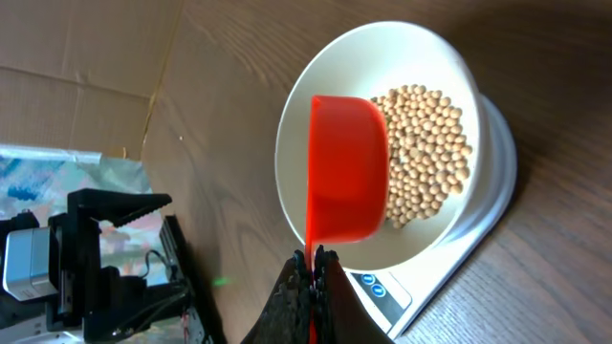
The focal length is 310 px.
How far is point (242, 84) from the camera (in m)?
0.522
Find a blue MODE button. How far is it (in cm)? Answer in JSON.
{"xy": [379, 291], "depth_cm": 28.0}
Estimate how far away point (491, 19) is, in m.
0.245
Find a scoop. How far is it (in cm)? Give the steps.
Pixel: (347, 139)
Edges: (345, 242), (350, 98)
Size in the image = √((350 - 345)² + (242 - 98)²) = 144 px
True size ≈ 5.0 cm
Depth = focal length × true size / size in the image = 310 × 5.0 / 144 = 10.8 cm
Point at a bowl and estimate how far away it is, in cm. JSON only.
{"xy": [387, 55], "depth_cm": 23.1}
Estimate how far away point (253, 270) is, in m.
0.462
